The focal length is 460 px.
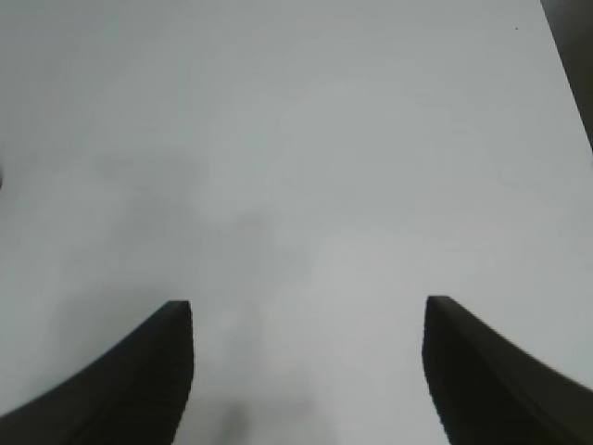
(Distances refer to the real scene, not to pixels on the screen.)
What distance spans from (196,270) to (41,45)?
0.989 ft

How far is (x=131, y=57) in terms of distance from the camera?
46.2cm

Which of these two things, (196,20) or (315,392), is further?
(196,20)

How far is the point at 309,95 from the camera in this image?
436mm

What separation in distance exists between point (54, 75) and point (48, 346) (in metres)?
0.264

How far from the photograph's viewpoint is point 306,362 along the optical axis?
1.033 ft

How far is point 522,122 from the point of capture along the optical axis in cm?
42.1

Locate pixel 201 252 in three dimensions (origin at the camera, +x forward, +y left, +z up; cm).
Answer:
(35.5, 7.3, -3.5)

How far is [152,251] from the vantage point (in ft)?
1.166

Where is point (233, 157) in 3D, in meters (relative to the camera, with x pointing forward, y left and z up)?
(0.401, 0.055, 0.043)

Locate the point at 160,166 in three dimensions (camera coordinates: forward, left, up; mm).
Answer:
(396, 116, 34)

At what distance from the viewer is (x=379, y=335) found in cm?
32.4

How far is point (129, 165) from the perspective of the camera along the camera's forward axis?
15.60 inches

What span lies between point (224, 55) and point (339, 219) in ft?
0.704

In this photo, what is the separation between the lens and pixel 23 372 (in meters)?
0.309

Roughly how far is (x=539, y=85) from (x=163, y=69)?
0.362m

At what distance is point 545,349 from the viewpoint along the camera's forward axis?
0.324 metres

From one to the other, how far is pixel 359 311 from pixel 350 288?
0.059 ft

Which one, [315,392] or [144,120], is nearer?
[315,392]

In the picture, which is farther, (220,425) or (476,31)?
(476,31)

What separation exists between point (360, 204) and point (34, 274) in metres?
0.254
